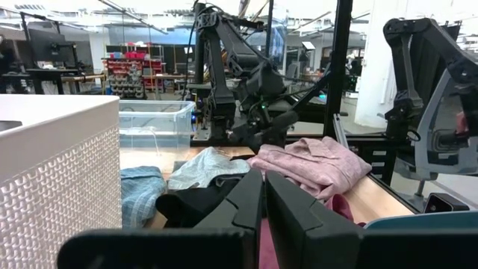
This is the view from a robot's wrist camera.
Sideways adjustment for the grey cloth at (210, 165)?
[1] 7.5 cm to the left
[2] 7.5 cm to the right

[1] 7.5 cm to the left

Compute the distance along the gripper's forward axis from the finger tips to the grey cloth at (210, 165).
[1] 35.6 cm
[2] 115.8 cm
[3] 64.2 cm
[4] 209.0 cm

[1] 35.6 cm

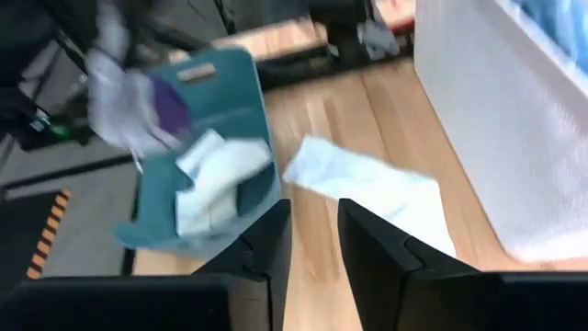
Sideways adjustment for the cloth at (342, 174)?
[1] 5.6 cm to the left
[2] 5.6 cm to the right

[2] 5.6 cm to the right

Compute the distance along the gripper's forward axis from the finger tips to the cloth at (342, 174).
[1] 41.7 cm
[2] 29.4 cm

[2] 29.4 cm

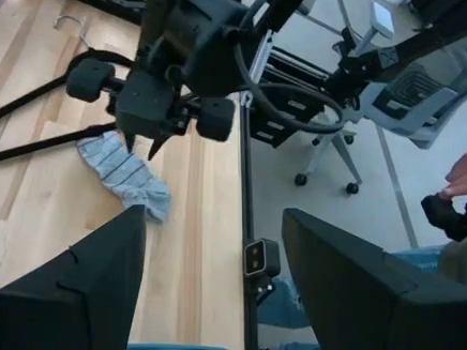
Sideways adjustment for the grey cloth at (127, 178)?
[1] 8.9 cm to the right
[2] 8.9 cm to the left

[2] 8.9 cm to the left

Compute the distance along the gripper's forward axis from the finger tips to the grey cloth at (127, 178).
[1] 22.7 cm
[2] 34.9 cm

[2] 34.9 cm

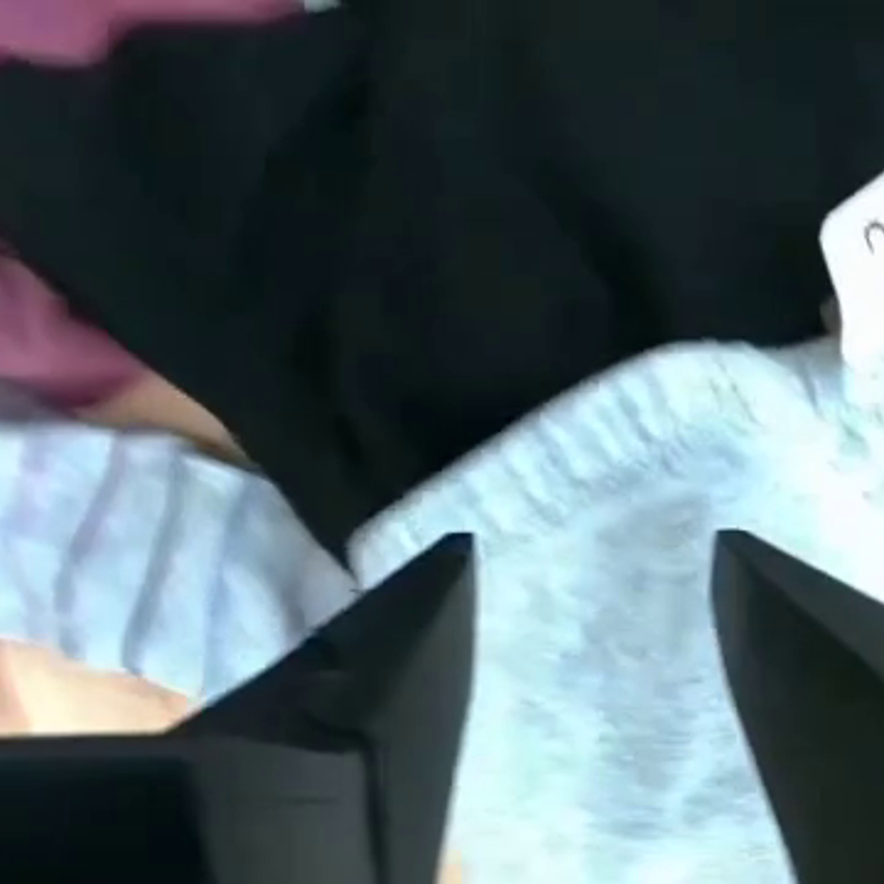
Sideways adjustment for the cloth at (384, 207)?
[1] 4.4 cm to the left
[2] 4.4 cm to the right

[1] 4.4 cm to the left

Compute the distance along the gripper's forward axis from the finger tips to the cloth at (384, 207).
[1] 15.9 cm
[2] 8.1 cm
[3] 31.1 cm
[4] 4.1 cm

[2] 8.1 cm

